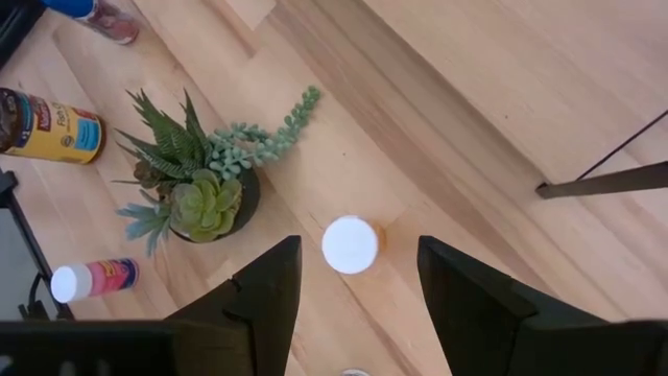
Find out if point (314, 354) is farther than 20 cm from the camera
Yes.
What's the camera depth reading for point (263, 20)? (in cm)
39 cm.
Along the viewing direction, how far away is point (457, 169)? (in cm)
31 cm.
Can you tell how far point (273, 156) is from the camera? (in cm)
34 cm.
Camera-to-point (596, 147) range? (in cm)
24 cm.
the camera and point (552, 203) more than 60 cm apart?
No.
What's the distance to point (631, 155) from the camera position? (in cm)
27 cm.
